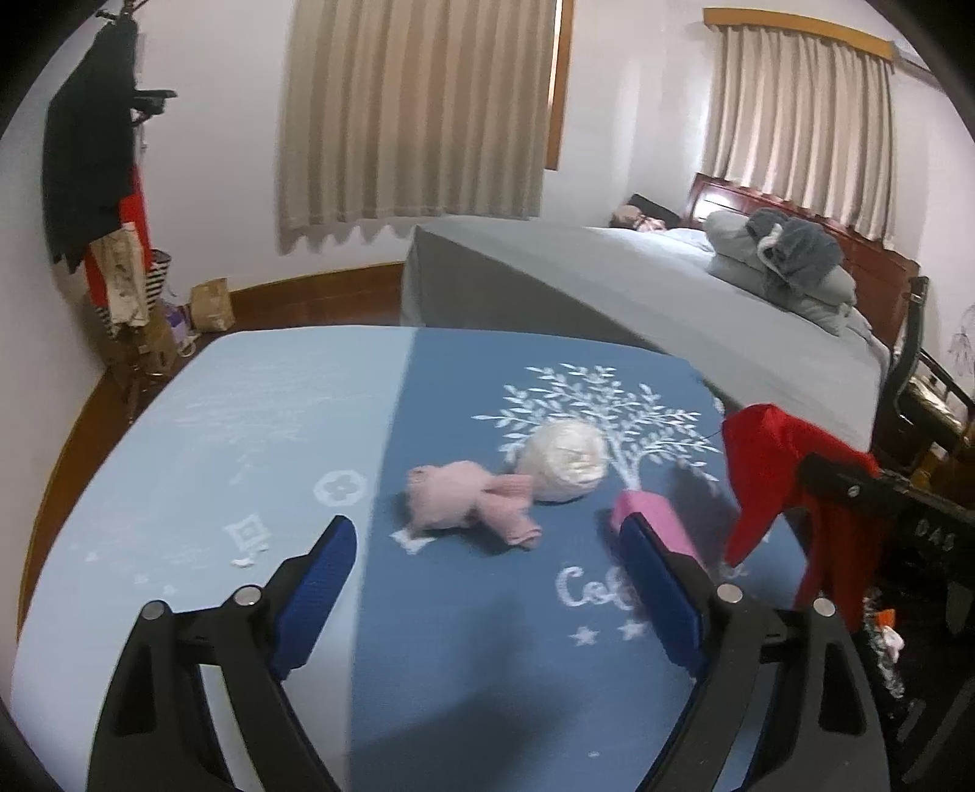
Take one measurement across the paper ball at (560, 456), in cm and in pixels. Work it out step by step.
Physical size: about 4.9 cm
Endpoints: (549, 423), (574, 498)
Size in the image = sqrt((574 - 549)^2 + (498 - 423)^2) = 79 px
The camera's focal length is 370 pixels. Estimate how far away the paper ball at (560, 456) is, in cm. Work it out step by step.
Distance from the camera = focal length * physical size / size in the image = 370 * 4.9 / 79 = 22.9 cm
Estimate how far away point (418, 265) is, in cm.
149.4
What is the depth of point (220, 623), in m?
0.054
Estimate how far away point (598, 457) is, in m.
0.224
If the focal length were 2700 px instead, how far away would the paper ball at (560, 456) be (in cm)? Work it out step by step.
Distance from the camera = focal length * physical size / size in the image = 2700 * 4.9 / 79 = 167.5 cm
